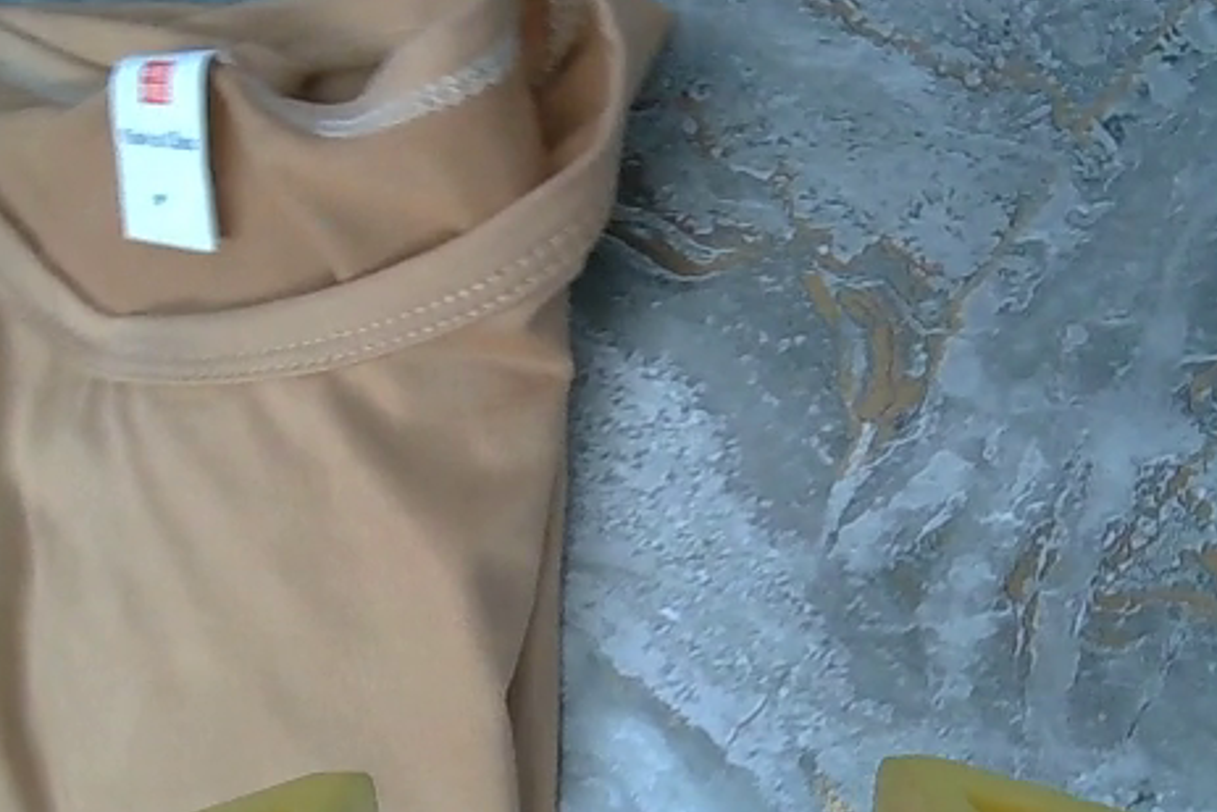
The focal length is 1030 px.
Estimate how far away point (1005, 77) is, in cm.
16.1
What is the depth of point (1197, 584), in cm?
15.1
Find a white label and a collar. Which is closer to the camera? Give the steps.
White label: at (164, 148), depth: about 18.3 cm
Collar: at (403, 269), depth: about 16.3 cm
Depths: 16.3 < 18.3
Answer: collar
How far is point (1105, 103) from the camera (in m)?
0.156
